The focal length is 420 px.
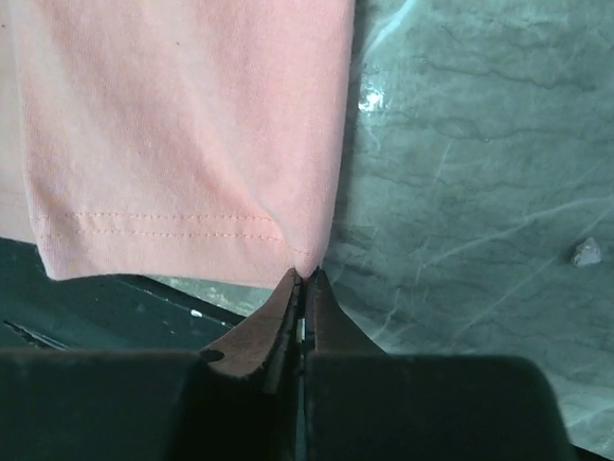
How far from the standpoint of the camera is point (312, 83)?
0.115m

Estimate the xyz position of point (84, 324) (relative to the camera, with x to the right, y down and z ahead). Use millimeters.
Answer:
(-118, 50, 223)

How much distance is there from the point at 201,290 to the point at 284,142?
0.084m

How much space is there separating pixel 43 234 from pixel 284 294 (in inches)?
4.40

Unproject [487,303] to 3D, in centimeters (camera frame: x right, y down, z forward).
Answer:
(5.8, 2.3, 13.1)

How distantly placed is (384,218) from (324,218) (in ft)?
0.063

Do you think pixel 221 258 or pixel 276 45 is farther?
pixel 221 258

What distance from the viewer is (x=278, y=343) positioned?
0.275 ft

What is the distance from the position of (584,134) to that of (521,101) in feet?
0.057

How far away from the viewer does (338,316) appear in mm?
99

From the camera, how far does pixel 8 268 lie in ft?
0.740

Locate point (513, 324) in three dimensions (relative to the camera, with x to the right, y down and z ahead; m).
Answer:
(0.067, 0.030, 0.131)

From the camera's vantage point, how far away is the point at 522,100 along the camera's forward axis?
0.102 meters

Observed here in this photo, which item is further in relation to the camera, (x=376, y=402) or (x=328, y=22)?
(x=328, y=22)

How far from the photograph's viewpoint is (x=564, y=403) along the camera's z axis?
13.8cm

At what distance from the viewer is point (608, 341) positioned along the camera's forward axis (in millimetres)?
122

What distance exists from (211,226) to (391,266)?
6.5 centimetres

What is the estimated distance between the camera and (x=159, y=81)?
0.441 feet

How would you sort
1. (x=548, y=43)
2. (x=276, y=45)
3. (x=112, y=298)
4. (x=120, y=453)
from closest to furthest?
1. (x=120, y=453)
2. (x=548, y=43)
3. (x=276, y=45)
4. (x=112, y=298)

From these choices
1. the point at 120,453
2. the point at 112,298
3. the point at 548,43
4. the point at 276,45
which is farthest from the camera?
the point at 112,298

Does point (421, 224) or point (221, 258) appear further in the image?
point (221, 258)

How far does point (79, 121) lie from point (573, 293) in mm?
171

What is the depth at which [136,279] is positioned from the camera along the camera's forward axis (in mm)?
192
